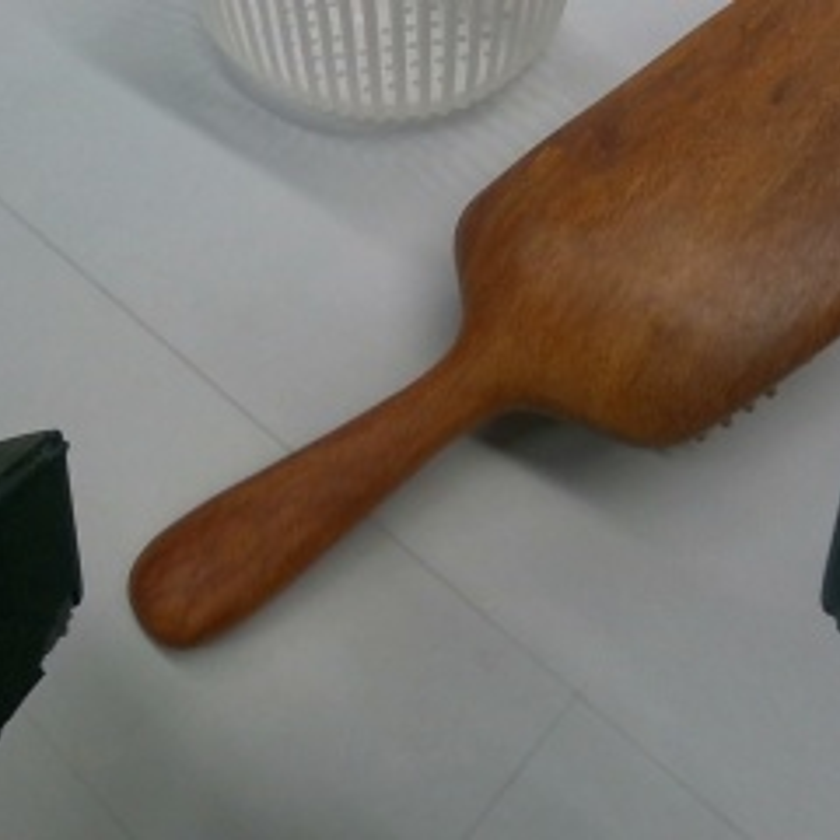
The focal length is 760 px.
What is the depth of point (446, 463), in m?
0.201
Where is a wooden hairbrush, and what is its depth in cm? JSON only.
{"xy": [614, 330], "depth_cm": 16.7}
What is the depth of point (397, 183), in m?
0.235
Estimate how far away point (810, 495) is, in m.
0.189
